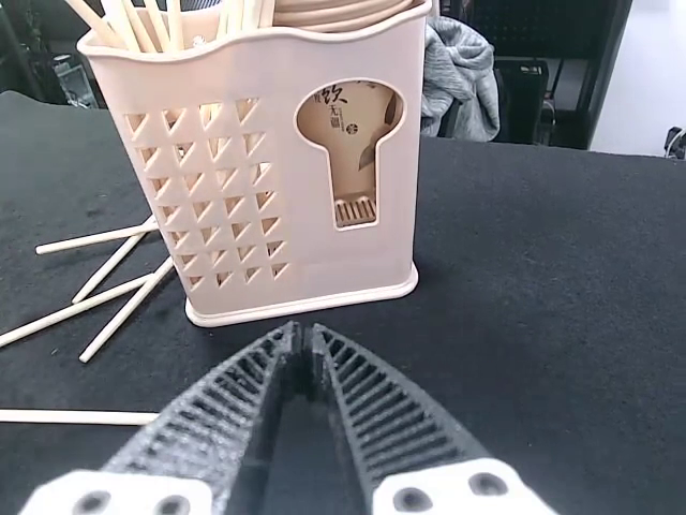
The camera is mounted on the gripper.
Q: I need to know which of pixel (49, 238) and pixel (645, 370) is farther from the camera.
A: Pixel (49, 238) is more distant.
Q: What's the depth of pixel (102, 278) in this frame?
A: Maybe 31.3 cm.
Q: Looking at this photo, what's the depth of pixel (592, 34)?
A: I'd say 119.3 cm.
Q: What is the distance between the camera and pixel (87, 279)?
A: Pixel (87, 279) sits about 31.3 cm away.
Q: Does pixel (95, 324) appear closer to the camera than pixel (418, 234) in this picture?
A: yes
